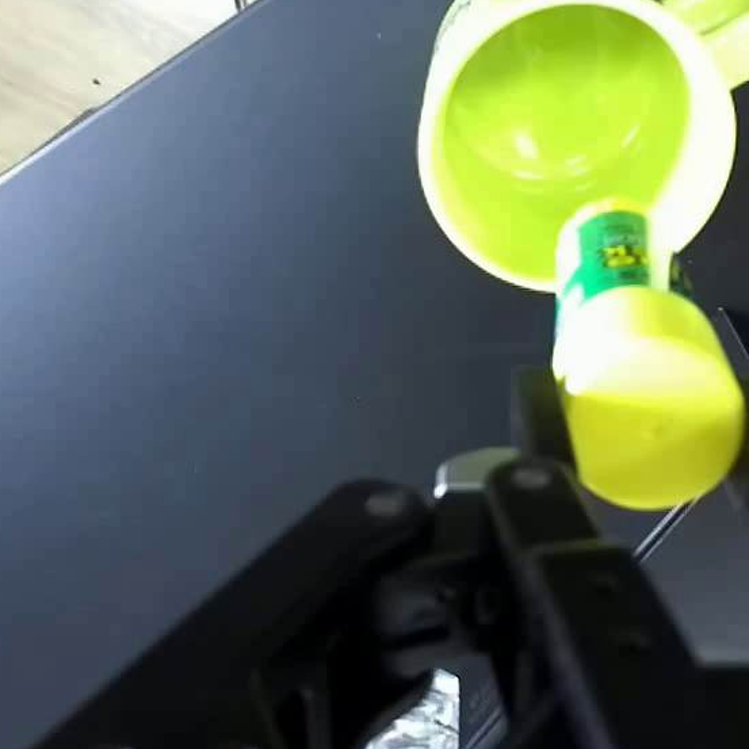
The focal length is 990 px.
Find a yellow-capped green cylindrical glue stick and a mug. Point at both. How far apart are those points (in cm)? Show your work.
Yellow-capped green cylindrical glue stick: at (650, 390), depth: about 15.8 cm
Mug: at (584, 75), depth: about 33.8 cm
Offset in the image plane: about 9.6 cm
Depth offset = 33.8 - 15.8 = 18.0 cm
Straight-line distance = sqrt(offset in the image plane^2 + depth offset^2) = sqrt(9.6^2 + 18.0^2) = 20.4 cm
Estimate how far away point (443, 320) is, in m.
0.40
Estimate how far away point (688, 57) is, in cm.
25.5
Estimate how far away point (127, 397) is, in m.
0.42
